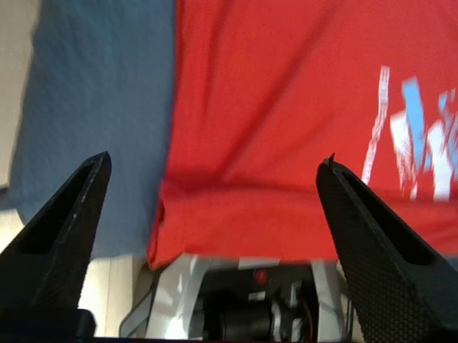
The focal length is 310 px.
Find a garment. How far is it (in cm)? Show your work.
Position in the image: (96, 108)
Edges: (23, 102), (168, 137)
Span in pixels = √((168 − 23)² + (137 − 102)²) = 149 px
Real span ≈ 12.8 cm
Depth = focal length × real span ÷ span in pixels = 310 × 12.8 ÷ 149 = 26.6 cm
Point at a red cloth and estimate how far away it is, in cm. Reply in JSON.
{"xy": [315, 79], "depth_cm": 27.3}
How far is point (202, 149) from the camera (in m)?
0.256
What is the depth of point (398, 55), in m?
0.305
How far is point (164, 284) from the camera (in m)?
0.625
